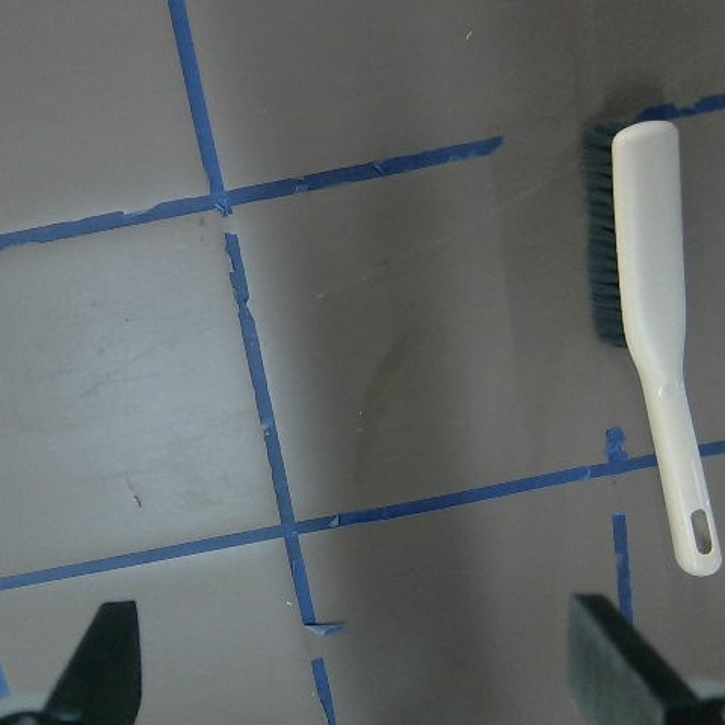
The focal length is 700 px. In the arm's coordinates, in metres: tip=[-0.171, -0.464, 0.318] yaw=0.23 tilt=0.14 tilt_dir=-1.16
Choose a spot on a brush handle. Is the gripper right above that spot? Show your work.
Brush handle: at (647, 203)
Going straight down, the gripper lands at: (299, 331)
Offset right in the picture ≈ 0.204 m
Offset up in the picture ≈ 0.086 m
Picture right, in the arm's axes = (cos(yaw), sin(yaw)) = (cos(0.23), sin(0.23)) = (0.974, 0.228)
Picture up, in the arm's axes = (-sin(yaw), cos(yaw)) = (-0.228, 0.974)
Move = offset right × picture right + offset up × picture up = 0.204 × (0.974, 0.228) + 0.086 × (-0.228, 0.974) = (0.179, 0.130) m
Goal = tip + move = (-0.171, -0.464) + (0.179, 0.130) = (0.008, -0.334) m
Distance to move = √(0.179² + 0.130²) = 0.221 m
Lined up (within 0.02 m)? 0.221 ≥ 0.02, so no
